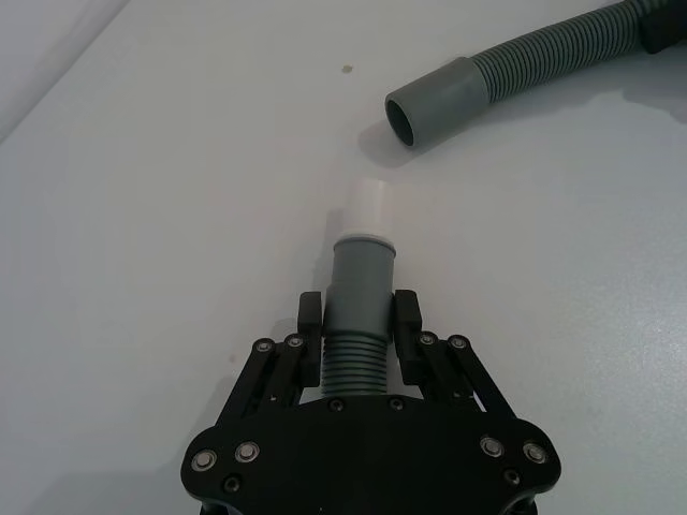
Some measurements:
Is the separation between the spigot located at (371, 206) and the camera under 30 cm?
yes
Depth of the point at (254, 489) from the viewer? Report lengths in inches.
3.2 in from the camera.
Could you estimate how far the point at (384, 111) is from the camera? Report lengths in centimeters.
It's 19.5 cm away.
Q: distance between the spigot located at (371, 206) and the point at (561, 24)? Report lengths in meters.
About 0.123 m apart.
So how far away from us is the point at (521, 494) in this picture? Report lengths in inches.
3.4 in, roughly.
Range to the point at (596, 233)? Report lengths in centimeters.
16.8 cm, roughly.
